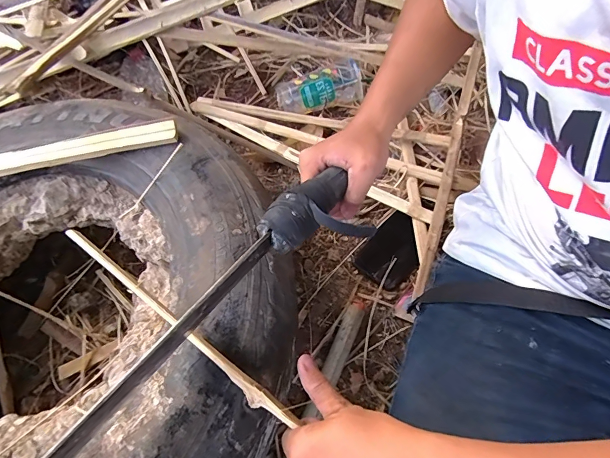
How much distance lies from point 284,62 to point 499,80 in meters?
0.627

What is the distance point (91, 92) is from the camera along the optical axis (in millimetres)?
845

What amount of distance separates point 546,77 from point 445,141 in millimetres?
402

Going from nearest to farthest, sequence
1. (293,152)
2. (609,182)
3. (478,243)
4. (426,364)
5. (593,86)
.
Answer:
(593,86) → (609,182) → (426,364) → (478,243) → (293,152)

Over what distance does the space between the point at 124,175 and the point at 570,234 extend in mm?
453

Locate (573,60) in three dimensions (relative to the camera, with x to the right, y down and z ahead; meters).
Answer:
(0.158, -0.099, 0.224)

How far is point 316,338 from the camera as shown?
526 mm

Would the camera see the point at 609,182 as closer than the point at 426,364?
Yes

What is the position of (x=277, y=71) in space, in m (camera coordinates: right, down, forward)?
(-0.060, -0.344, 0.834)

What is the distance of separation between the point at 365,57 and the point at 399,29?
0.311 metres

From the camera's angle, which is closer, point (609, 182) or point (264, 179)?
point (609, 182)

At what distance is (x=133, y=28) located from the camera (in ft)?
2.048

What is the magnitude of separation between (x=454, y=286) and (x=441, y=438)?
0.229 m

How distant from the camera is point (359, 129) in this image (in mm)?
367

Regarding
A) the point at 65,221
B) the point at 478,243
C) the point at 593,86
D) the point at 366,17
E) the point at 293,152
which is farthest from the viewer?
the point at 366,17

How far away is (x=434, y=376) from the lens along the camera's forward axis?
0.369 m

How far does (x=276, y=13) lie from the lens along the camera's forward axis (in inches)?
33.84

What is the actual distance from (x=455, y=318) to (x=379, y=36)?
673 mm

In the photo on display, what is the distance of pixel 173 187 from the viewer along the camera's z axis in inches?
16.42

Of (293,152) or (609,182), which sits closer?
(609,182)

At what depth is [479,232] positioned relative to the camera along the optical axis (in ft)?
1.451

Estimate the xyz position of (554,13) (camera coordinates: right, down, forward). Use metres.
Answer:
(0.144, -0.125, 0.221)

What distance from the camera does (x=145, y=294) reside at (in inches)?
12.73
